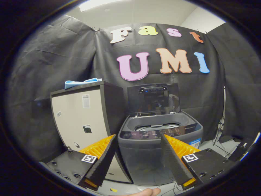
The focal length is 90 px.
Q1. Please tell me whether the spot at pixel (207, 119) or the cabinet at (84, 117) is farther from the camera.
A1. The spot at pixel (207, 119) is the farther one.

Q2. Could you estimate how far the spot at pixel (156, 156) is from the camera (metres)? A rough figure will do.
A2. 0.26 metres from the camera.

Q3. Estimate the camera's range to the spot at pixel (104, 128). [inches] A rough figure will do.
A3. The camera is 12 inches from the spot at pixel (104, 128).

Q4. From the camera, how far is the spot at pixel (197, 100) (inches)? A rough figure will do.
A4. 26 inches.

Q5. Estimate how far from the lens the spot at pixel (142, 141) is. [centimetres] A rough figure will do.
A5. Somewhere near 27 centimetres.

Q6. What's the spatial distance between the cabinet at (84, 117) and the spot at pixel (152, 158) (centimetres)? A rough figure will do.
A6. They're about 33 centimetres apart.

